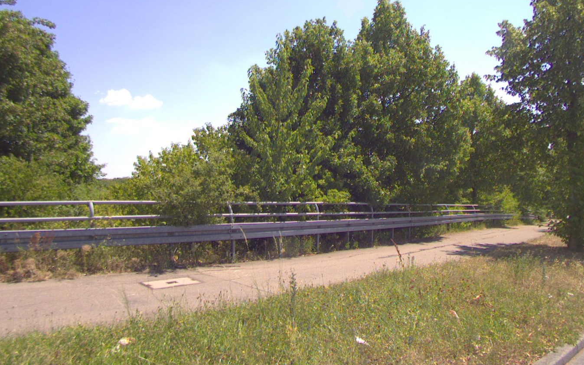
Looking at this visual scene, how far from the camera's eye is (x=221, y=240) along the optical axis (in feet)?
28.3

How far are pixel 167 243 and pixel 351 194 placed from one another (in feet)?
20.6

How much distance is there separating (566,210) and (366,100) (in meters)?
6.44

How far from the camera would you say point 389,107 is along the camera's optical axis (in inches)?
570

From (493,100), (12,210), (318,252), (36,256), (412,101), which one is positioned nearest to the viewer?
(36,256)

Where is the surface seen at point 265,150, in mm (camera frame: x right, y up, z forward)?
(-724, 829, 11507)

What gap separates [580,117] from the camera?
11495mm

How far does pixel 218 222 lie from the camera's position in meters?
8.26

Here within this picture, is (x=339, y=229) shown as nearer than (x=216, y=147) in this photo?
No

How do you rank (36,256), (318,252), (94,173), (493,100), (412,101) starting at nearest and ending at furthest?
(36,256) < (318,252) < (94,173) < (412,101) < (493,100)

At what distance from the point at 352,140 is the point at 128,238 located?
856 cm

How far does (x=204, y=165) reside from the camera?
26.3ft

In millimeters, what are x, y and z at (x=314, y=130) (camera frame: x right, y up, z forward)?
(644, 1410, 12194)

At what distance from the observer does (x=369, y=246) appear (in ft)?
37.7

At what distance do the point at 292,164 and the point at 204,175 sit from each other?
316 cm

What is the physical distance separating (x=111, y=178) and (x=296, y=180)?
5076mm

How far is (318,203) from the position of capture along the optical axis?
11.5 m

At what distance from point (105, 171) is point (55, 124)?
250 centimetres

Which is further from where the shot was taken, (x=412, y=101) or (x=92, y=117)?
(x=412, y=101)

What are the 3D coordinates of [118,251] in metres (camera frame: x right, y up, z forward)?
(-2.97, -1.14, 7.24)

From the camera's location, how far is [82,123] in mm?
12915

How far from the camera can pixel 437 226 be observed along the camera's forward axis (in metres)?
16.9

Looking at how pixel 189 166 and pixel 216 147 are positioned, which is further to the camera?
pixel 216 147
